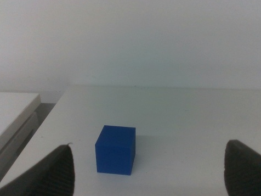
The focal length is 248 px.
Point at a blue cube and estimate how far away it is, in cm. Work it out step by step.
Pixel: (116, 149)
Edge pixels: (113, 173), (116, 126)
Span in the image = sqrt((116 - 113)^2 + (173 - 126)^2) = 47 px
Real span: about 7.0 cm
Distance = focal length * real span / span in the image = 248 * 7.0 / 47 = 36.9 cm
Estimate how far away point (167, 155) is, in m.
0.40
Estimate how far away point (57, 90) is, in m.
0.66
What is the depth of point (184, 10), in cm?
56.0
